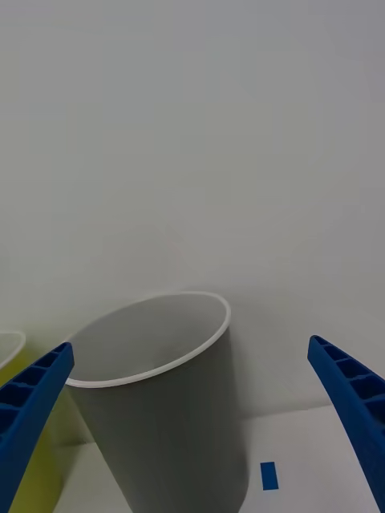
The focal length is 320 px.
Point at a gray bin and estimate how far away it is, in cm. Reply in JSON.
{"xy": [176, 425], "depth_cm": 29.2}
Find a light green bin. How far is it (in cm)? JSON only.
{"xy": [55, 474], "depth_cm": 44.2}
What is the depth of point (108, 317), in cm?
43.8
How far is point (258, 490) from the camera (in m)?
0.382
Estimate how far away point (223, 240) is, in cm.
43.3
